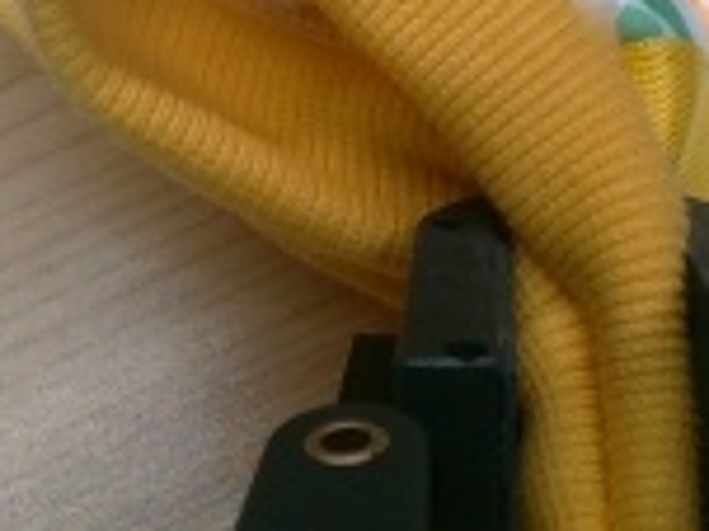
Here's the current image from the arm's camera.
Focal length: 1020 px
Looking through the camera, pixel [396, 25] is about 8 centimetres away.
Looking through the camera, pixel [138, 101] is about 9 centimetres away.
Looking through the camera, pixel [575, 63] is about 8 centimetres away.
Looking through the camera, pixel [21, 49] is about 16 centimetres away.
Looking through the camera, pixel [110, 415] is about 13 centimetres away.
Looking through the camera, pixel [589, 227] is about 9 centimetres away.
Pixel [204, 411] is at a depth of 13 centimetres.
